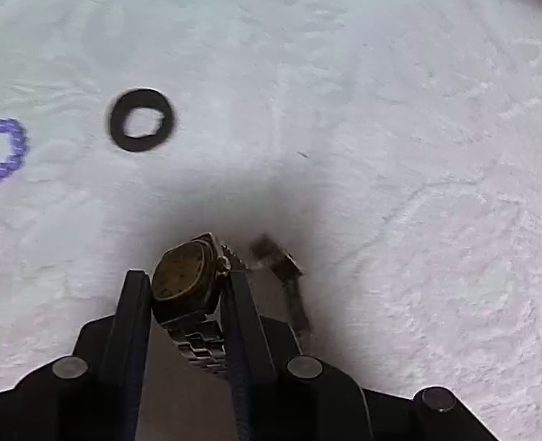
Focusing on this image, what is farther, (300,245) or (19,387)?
(300,245)

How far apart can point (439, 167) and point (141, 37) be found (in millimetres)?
247

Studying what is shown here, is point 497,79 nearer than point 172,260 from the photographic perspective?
No

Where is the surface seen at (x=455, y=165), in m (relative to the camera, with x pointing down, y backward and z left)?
(-0.027, -0.226, -0.101)

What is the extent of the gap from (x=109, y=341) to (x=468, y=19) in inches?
13.02

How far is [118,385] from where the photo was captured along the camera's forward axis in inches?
2.98

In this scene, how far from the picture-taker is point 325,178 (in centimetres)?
23.2

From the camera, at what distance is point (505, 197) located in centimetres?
21.2

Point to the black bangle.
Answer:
(142,119)

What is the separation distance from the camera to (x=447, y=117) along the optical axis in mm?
245

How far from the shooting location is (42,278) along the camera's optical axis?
21.0 cm

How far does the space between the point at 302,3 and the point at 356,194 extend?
188mm

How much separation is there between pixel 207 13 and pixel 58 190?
19.3 cm

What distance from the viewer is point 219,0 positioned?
34.1cm

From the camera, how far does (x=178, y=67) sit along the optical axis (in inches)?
11.58

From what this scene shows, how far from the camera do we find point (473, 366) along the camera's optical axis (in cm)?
17.1

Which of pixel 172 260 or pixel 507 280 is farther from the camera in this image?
pixel 507 280

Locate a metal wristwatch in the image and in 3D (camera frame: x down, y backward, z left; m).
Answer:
(185,279), at (0.017, -0.121, 0.023)

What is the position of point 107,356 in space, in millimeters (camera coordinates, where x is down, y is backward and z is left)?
(29, -83, 32)
